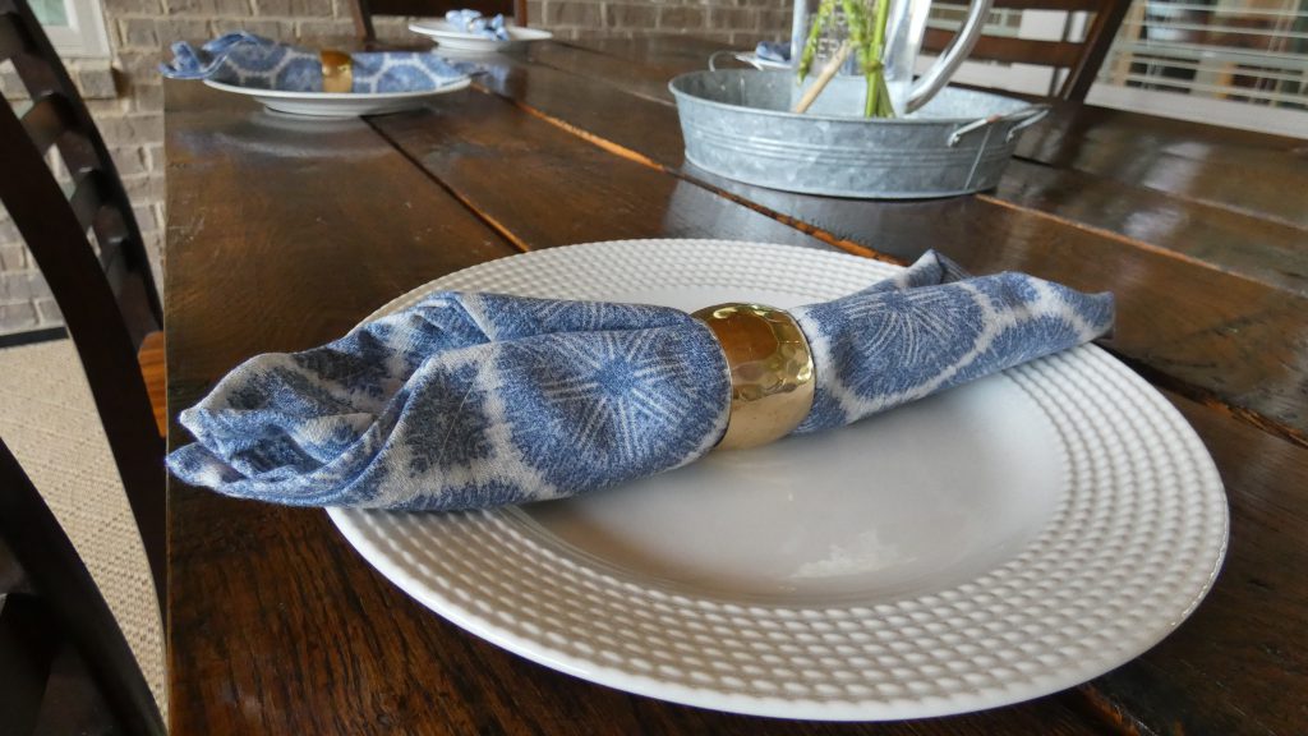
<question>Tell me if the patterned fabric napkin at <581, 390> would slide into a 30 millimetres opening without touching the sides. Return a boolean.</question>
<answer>false</answer>
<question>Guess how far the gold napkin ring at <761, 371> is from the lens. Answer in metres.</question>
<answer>0.378 metres</answer>
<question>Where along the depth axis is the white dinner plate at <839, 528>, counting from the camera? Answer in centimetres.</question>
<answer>36.0 centimetres</answer>
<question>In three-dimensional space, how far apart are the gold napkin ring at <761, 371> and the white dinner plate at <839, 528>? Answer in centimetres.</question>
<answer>6.3 centimetres</answer>
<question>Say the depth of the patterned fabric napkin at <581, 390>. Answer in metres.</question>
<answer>0.359 metres</answer>
